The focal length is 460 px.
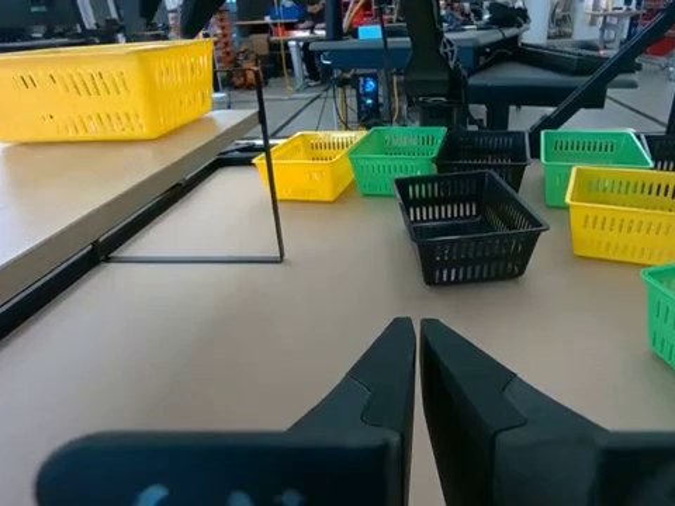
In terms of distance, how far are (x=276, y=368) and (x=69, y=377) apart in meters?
0.14

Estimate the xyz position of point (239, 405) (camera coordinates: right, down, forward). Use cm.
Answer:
(-5.7, 9.0, 27.2)

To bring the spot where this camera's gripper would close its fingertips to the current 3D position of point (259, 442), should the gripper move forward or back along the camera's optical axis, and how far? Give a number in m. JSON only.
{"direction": "back", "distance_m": 0.074}

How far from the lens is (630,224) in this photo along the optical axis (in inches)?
14.56

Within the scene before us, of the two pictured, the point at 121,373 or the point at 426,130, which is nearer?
the point at 121,373

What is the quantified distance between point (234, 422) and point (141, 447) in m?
0.25

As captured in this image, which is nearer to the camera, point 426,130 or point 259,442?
point 259,442

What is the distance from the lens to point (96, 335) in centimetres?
34.7

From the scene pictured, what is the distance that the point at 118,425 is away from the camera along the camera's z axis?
27.4 centimetres

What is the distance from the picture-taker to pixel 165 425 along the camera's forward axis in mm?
269

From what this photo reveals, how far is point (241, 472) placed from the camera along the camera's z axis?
0.110 feet

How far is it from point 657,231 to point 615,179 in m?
0.11

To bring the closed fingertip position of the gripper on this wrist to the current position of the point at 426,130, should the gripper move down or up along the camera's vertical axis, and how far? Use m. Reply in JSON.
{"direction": "up", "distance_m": 0.192}

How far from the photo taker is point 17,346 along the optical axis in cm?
34.9

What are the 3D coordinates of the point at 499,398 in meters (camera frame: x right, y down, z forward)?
(0.024, 0.021, 0.064)

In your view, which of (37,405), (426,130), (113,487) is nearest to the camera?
(113,487)

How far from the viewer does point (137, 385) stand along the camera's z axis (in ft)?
0.98

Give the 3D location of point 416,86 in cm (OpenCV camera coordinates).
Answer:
(11.5, -23.9, 64.8)

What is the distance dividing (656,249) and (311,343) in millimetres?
303

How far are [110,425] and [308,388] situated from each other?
0.383 feet

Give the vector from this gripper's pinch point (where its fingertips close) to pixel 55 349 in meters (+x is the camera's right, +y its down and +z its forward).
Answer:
(-0.220, 0.049, 0.232)

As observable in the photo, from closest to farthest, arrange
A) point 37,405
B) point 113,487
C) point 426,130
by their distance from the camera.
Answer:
point 113,487 < point 37,405 < point 426,130

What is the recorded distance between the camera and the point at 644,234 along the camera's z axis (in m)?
0.37

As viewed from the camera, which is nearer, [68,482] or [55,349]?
[68,482]

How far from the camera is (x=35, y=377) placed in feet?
1.04

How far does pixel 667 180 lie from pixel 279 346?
418mm

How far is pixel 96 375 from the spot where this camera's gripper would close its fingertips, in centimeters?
27.6
